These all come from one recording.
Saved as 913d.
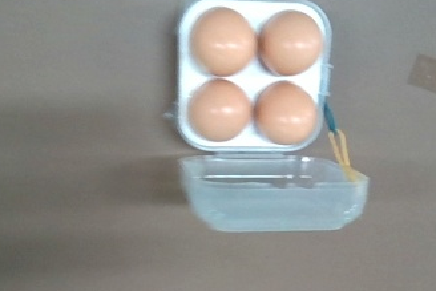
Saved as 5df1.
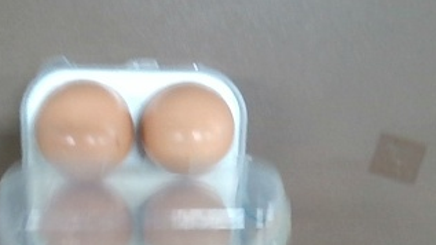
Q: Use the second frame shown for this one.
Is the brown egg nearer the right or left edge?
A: left
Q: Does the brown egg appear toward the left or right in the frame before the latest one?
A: right
